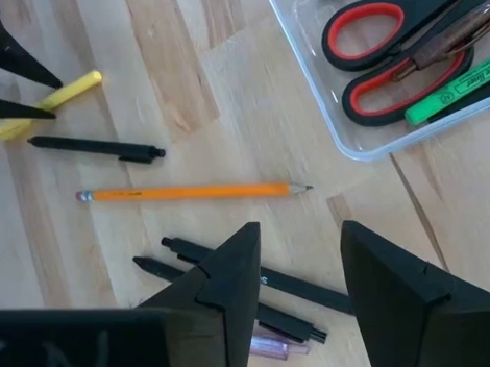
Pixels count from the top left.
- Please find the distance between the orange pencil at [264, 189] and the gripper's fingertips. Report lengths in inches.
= 4.3
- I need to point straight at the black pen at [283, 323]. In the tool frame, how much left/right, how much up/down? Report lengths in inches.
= 0.2 left and 3.8 down
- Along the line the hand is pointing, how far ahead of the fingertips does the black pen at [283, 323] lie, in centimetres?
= 6.7
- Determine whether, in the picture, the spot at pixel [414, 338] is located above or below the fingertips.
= below
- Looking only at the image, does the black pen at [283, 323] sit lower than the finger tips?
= yes
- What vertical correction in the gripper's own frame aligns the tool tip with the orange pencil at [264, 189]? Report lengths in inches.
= 0.9 down
